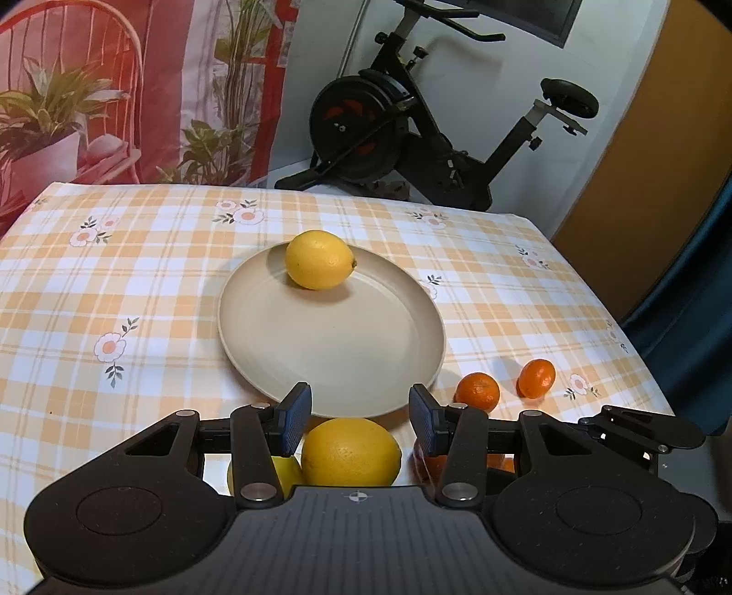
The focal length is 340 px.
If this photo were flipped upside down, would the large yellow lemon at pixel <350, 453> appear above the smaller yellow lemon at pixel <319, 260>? yes
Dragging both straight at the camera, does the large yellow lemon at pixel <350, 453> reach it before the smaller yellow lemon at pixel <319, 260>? yes
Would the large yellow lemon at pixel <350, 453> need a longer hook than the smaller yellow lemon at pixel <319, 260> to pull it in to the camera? no
